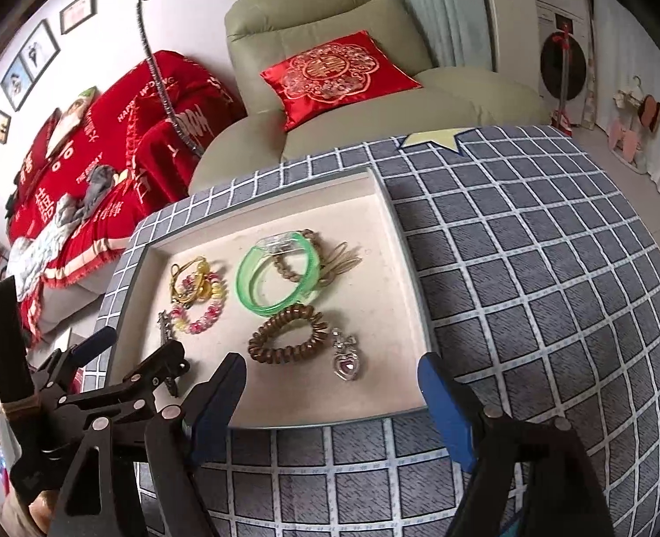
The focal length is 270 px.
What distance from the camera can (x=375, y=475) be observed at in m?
0.127

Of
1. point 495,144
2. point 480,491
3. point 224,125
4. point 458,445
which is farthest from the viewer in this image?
point 224,125

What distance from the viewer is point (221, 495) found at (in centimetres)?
13.4

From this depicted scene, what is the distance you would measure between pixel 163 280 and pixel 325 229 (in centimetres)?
20.6

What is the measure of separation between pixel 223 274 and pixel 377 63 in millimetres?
791

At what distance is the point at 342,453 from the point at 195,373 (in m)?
0.139

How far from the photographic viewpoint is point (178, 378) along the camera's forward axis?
199 millimetres

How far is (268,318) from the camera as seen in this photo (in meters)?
0.210

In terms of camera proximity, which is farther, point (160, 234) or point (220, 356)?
point (160, 234)

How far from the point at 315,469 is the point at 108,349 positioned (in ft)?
0.999

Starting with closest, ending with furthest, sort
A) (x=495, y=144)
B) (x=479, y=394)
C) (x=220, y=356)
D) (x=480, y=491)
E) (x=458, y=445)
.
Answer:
(x=480, y=491) → (x=458, y=445) → (x=479, y=394) → (x=220, y=356) → (x=495, y=144)

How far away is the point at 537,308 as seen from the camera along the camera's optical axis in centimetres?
15.5

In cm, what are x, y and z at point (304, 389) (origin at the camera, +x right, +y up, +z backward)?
(-1.8, -8.2, -17.0)

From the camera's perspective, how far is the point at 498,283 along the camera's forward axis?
0.177m

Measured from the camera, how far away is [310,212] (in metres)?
0.274

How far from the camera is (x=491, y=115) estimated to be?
47.4cm

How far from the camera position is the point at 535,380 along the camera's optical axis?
128mm

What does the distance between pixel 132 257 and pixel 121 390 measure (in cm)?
33.1

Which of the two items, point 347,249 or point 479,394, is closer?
point 479,394

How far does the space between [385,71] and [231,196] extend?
64.1 centimetres

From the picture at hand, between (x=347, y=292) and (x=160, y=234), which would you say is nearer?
(x=347, y=292)

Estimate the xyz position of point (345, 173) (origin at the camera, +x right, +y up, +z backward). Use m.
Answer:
(0.015, 0.091, -0.247)

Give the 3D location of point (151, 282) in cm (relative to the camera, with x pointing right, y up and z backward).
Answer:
(-22.1, -1.4, -28.4)
